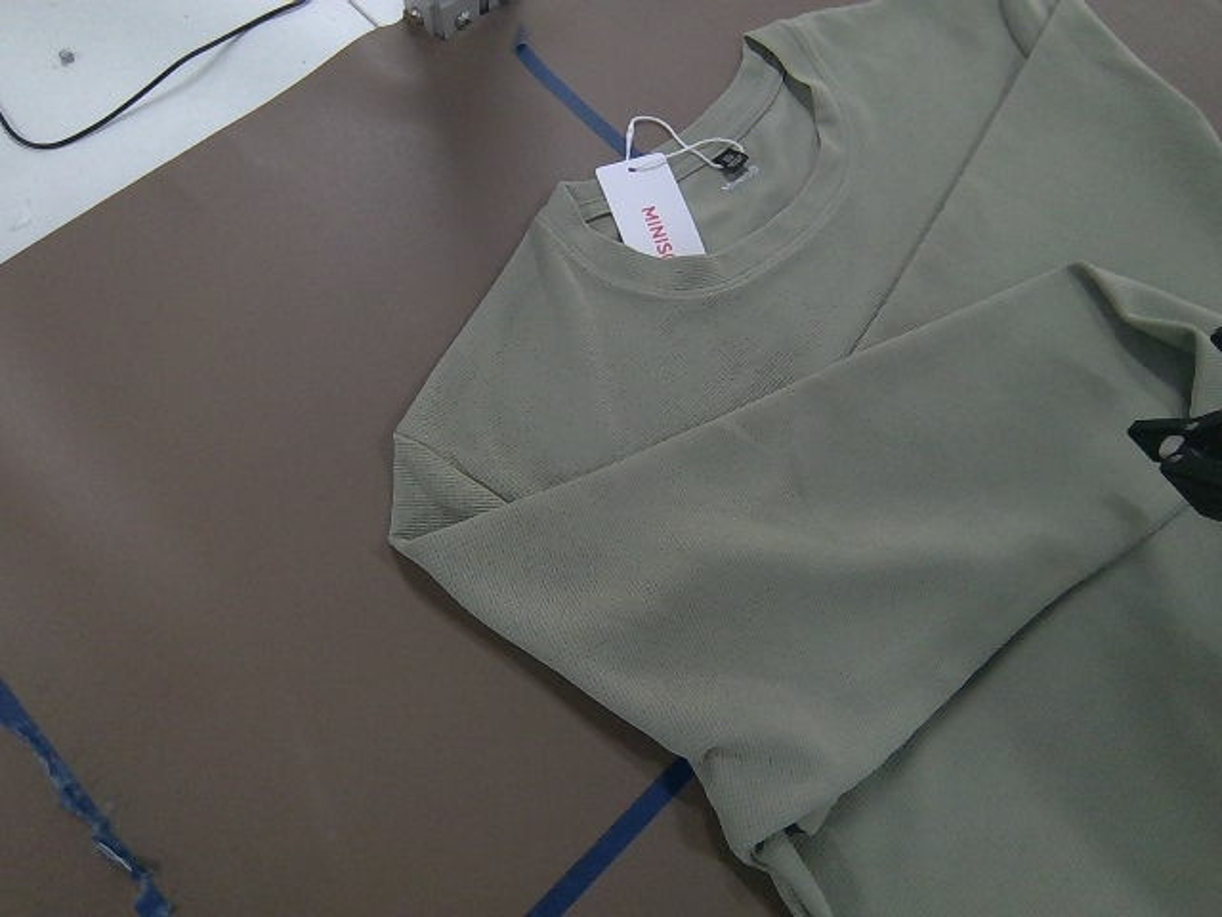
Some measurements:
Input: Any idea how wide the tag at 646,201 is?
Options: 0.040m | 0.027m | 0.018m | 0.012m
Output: 0.040m
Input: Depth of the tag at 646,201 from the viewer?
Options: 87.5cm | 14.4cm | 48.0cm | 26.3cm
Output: 48.0cm
